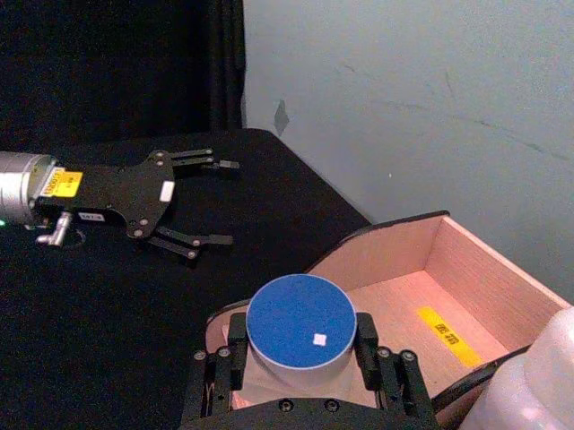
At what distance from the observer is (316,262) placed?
0.241 m

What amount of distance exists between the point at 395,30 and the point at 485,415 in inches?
15.21

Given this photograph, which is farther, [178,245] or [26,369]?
[26,369]

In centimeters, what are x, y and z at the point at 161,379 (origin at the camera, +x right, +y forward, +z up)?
(-10.1, 28.9, -13.5)

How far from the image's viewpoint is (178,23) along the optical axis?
0.756m

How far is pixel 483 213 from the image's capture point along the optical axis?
0.339 m

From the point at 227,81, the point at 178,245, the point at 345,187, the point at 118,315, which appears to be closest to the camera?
the point at 178,245

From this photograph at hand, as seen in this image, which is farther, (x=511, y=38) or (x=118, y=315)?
(x=118, y=315)

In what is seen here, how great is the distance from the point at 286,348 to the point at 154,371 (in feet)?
0.669

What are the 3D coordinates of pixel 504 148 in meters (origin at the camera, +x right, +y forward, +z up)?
(0.192, 0.306, 0.059)

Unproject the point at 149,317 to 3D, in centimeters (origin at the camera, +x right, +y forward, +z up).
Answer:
(-13.2, 34.2, -9.9)

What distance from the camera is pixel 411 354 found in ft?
0.444

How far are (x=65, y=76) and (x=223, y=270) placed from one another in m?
0.594

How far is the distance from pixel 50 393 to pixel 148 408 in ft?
0.262

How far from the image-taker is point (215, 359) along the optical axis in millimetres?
136

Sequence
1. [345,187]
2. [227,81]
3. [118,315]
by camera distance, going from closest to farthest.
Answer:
[118,315] → [345,187] → [227,81]

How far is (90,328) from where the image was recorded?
0.328m

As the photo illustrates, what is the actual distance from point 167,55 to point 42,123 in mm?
298

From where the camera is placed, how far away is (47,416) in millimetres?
261

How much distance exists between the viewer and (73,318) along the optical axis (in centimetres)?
33.6

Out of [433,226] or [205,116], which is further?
[205,116]

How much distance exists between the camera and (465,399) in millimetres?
165

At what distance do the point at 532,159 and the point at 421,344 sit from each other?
0.181 metres
